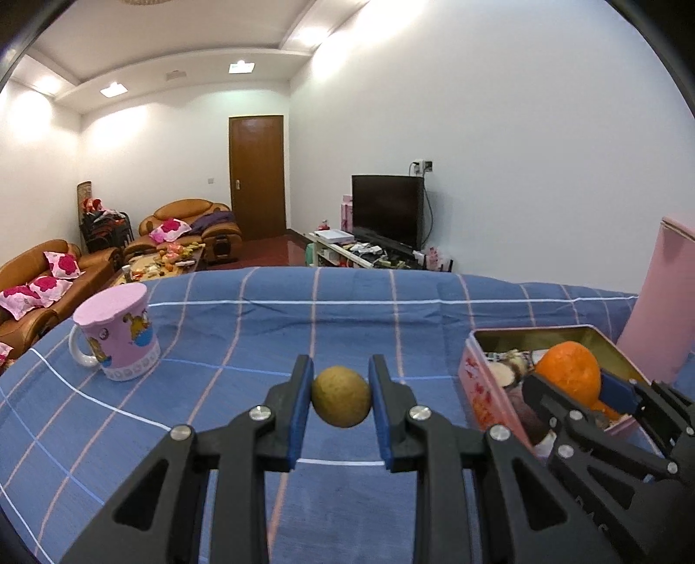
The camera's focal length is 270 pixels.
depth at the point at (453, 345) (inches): 10.5
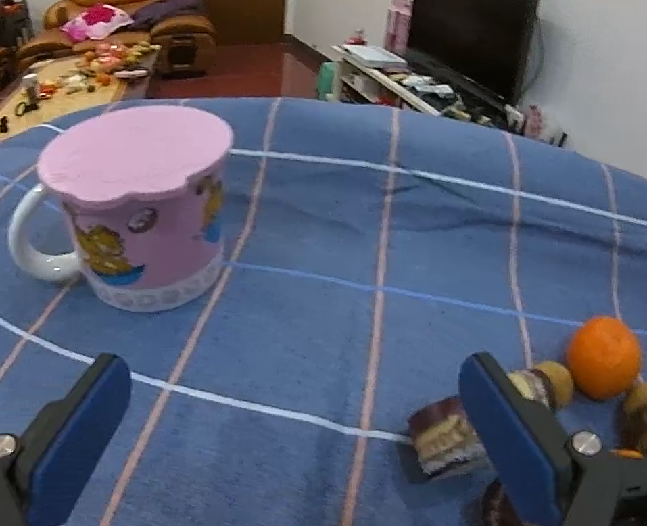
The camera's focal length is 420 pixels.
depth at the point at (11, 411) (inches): 5.7
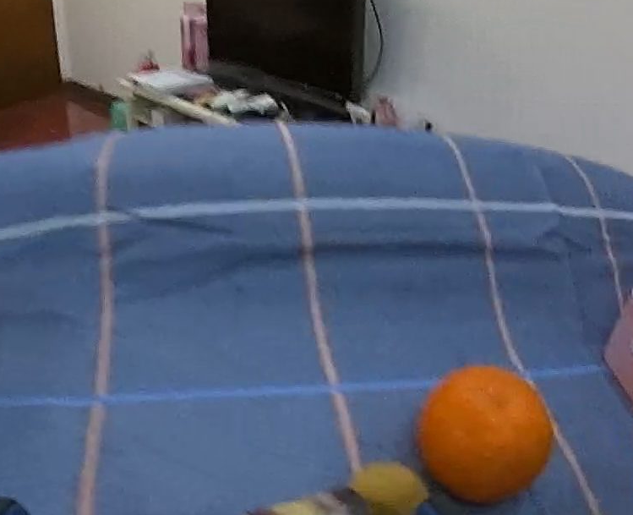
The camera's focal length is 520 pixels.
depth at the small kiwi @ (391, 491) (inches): 5.4
